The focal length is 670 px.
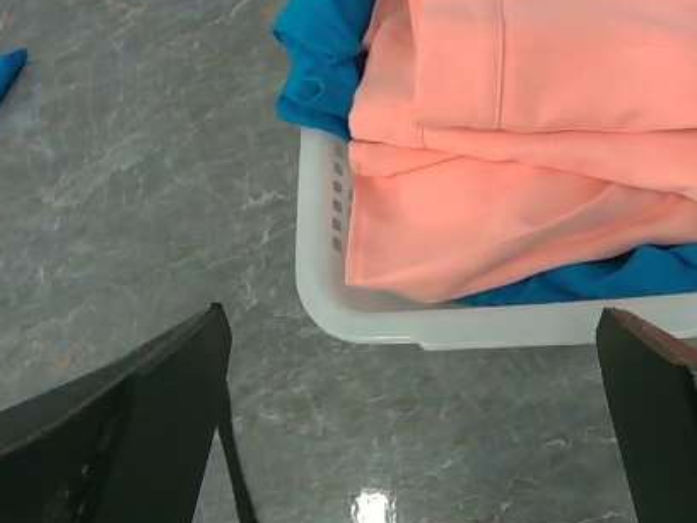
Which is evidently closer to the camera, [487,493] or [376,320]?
[376,320]

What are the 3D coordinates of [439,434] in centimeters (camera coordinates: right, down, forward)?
(5.2, 9.8, 37.9)

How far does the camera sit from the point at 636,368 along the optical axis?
0.121 m

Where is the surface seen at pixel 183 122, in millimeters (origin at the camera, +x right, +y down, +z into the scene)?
(-127, -108, 530)

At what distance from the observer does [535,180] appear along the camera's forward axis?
312mm

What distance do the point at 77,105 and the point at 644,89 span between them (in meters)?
0.472

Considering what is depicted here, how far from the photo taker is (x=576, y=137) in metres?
0.299

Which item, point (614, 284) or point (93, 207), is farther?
point (93, 207)

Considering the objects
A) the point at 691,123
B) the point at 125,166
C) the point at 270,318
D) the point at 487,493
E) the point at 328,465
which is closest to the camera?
the point at 691,123

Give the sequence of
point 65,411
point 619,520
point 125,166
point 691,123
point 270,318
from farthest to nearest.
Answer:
1. point 125,166
2. point 270,318
3. point 619,520
4. point 691,123
5. point 65,411

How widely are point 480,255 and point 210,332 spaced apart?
0.190 metres

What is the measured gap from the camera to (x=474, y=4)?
32.2 cm

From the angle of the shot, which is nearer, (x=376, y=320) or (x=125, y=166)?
(x=376, y=320)

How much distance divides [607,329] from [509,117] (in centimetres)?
18.2

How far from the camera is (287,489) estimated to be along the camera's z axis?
40.6 centimetres

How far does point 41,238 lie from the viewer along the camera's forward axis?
55.1cm

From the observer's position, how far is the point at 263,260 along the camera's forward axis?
0.461 metres

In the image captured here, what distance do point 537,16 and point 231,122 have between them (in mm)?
268

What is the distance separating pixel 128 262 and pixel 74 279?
1.94 inches

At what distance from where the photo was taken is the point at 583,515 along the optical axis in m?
0.337

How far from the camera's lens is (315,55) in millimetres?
347

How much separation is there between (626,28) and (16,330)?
1.553ft

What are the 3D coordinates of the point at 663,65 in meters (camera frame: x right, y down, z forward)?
(0.142, -0.088, 0.284)
